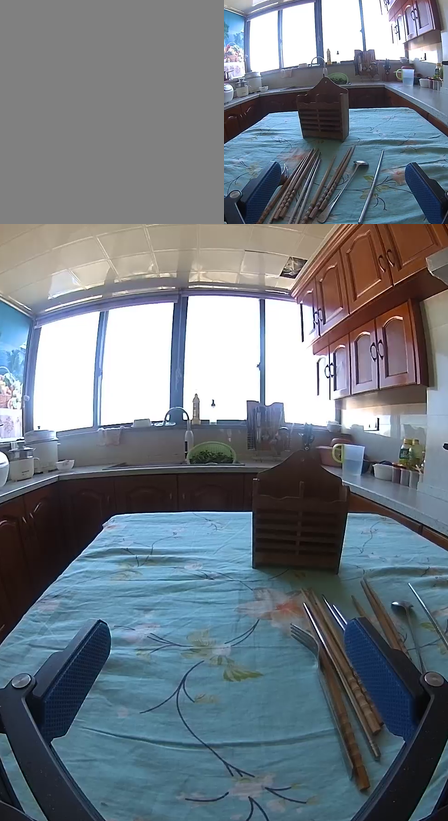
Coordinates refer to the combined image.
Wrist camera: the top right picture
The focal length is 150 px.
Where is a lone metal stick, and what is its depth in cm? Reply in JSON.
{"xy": [371, 187], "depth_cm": 23.4}
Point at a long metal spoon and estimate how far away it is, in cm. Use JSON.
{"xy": [329, 210], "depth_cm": 19.2}
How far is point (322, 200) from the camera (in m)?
0.208
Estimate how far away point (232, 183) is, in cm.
22.4
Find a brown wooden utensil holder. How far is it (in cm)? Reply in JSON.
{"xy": [324, 115], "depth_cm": 41.0}
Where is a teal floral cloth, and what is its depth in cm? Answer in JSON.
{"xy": [400, 142], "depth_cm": 37.3}
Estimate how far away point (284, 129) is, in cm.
52.6
